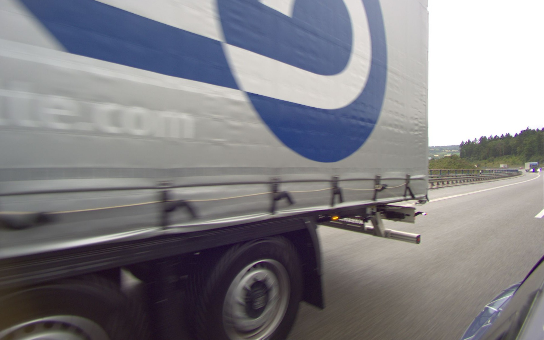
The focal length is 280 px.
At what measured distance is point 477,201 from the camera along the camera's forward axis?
494 inches

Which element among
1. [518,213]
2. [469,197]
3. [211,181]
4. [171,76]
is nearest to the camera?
[171,76]

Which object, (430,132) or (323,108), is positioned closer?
(323,108)

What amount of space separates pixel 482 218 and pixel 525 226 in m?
1.10

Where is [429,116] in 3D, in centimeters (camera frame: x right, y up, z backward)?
(223, 67, -389)

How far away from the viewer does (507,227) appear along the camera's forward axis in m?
7.08

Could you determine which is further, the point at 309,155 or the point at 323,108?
the point at 323,108

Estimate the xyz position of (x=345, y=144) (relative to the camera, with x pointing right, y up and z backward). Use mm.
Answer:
(714, 203, -2616)

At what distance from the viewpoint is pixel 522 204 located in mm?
11354

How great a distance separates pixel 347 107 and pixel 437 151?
1.99 meters

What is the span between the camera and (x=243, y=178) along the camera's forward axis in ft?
6.33

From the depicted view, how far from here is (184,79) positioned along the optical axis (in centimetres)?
162

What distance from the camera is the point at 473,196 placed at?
14.5m

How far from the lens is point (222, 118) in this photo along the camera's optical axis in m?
1.66

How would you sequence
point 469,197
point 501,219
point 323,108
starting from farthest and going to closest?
point 469,197 > point 501,219 > point 323,108

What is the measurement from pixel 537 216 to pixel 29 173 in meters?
11.8

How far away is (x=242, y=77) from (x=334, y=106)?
0.90 metres

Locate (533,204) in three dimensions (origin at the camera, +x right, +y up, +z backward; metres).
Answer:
(10.73, -1.47, -11.39)

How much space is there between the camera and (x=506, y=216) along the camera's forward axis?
859 centimetres

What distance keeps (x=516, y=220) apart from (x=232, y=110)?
9.62 m

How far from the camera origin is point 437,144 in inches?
153

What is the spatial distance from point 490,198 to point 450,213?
21.8 feet

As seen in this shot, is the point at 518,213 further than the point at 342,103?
Yes
